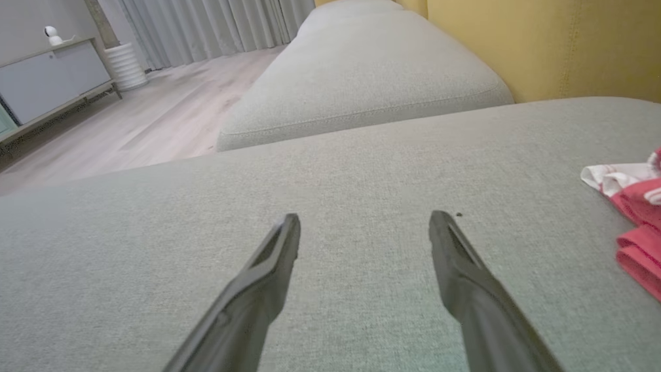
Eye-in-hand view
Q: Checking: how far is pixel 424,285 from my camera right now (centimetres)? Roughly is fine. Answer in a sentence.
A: The range from the camera to pixel 424,285 is 18 cm.
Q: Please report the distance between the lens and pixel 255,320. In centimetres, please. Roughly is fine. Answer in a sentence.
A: The depth at pixel 255,320 is 8 cm.
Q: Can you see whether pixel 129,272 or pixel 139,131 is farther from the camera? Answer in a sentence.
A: When pixel 129,272 and pixel 139,131 are compared by camera distance, the farther is pixel 139,131.
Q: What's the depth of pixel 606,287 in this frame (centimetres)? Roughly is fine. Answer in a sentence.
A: The depth at pixel 606,287 is 15 cm.
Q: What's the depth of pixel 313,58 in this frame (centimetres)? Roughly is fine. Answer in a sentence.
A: In this image, the depth of pixel 313,58 is roughly 82 cm.
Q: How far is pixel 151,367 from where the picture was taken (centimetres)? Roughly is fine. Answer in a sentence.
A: Along the camera's viewing axis, pixel 151,367 is 18 cm out.
